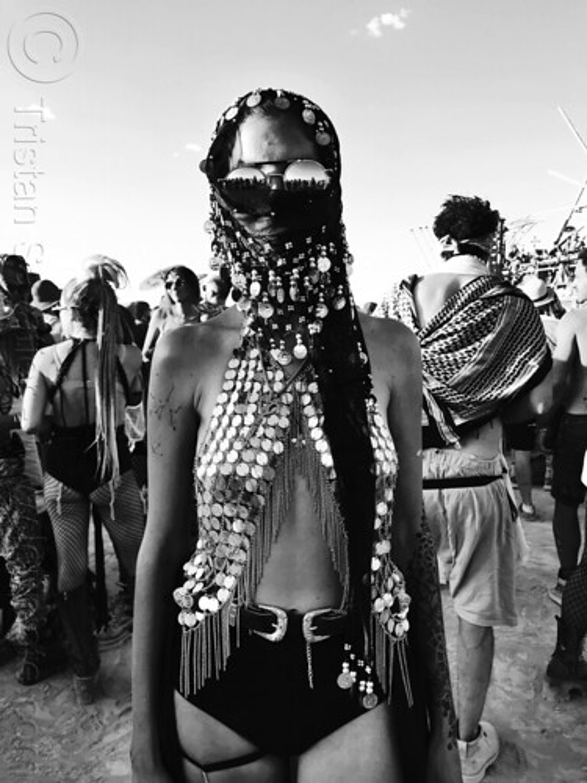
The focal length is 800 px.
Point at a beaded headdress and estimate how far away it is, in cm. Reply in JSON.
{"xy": [304, 306], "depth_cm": 121.3}
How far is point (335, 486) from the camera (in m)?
1.158
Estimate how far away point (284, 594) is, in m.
1.160
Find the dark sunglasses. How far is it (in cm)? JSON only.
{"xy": [273, 185], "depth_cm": 116.5}
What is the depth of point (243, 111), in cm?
121.3
